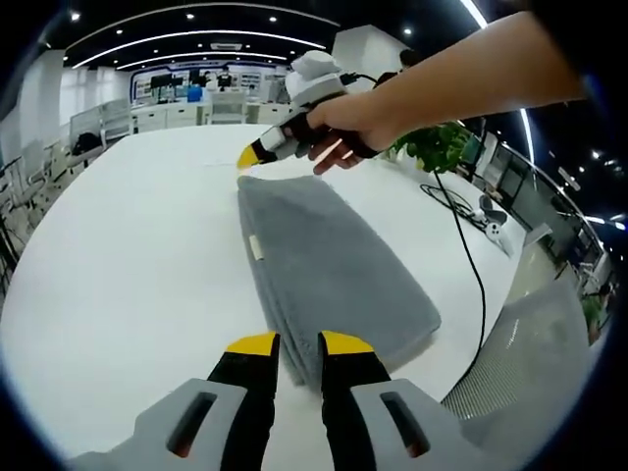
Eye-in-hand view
Guess how far pixel 473,230 is from the lens. (in cm)
~50.8 cm.
Estimate how far from the lens the towel at 329,270 is. (in cm)
~24.8 cm.
Please tell me the depth of pixel 359,142 as seen from the camera. (in cm)
~22.7 cm.
